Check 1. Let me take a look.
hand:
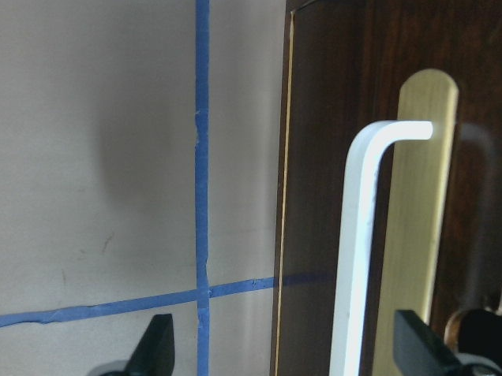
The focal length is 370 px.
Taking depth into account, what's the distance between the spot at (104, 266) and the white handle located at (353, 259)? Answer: ~19.8 centimetres
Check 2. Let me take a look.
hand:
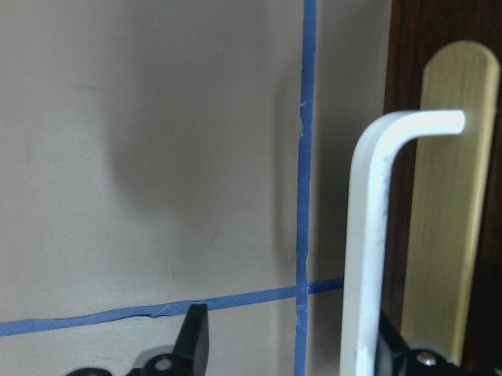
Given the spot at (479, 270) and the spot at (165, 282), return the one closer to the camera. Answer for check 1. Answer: The spot at (479, 270)
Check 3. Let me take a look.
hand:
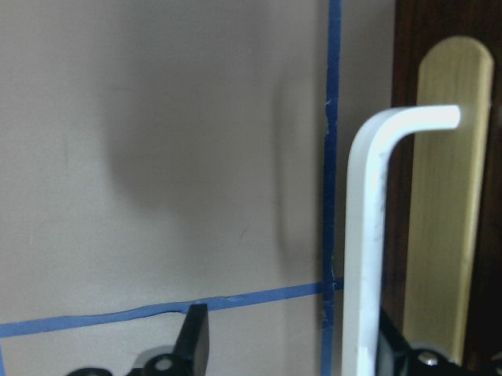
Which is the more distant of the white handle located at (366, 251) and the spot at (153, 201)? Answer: The spot at (153, 201)
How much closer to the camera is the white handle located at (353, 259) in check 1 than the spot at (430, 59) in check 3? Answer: 2.4 centimetres
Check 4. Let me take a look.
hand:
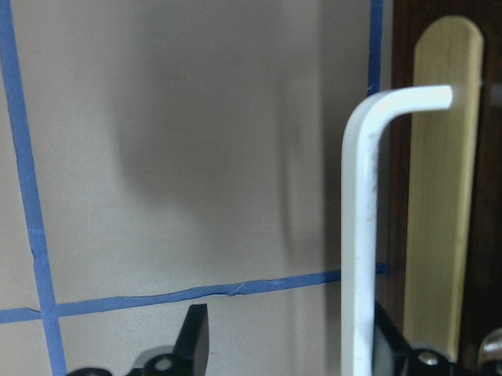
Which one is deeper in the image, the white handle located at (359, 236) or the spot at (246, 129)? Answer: The spot at (246, 129)
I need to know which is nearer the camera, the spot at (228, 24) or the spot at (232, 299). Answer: The spot at (228, 24)
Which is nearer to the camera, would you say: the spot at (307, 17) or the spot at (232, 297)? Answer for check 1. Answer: The spot at (307, 17)
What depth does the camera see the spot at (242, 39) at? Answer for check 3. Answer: ~24.7 centimetres
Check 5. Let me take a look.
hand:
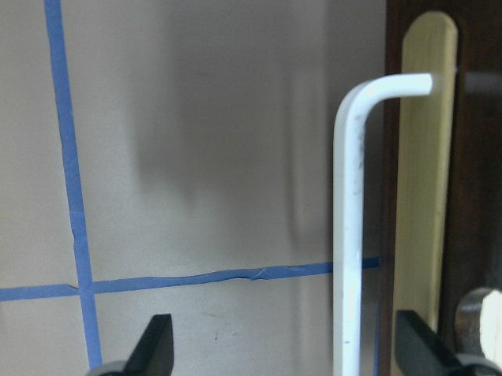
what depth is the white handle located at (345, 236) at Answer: ~13.6 centimetres
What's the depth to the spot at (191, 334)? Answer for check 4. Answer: ~13.0 centimetres
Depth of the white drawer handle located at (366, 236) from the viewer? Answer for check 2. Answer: ~14.3 centimetres
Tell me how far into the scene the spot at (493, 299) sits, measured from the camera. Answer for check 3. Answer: ~15.6 centimetres
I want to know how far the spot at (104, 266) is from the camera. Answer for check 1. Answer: ~27.3 centimetres
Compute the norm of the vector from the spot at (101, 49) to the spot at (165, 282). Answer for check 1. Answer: ~17.7 centimetres
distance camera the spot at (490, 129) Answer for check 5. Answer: ~11.5 centimetres
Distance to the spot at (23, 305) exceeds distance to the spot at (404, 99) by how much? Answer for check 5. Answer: ~12.6 centimetres
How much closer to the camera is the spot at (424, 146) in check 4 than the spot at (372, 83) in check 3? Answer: 11.3 centimetres
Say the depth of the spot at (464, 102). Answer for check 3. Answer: ~15.3 centimetres
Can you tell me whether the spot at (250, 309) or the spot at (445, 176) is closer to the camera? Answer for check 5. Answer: The spot at (445, 176)
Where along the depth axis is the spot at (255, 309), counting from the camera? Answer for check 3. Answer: ~28.9 centimetres
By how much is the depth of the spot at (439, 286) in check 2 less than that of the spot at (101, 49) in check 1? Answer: 8.0 centimetres
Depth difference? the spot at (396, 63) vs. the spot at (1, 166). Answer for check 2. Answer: ~4.1 centimetres
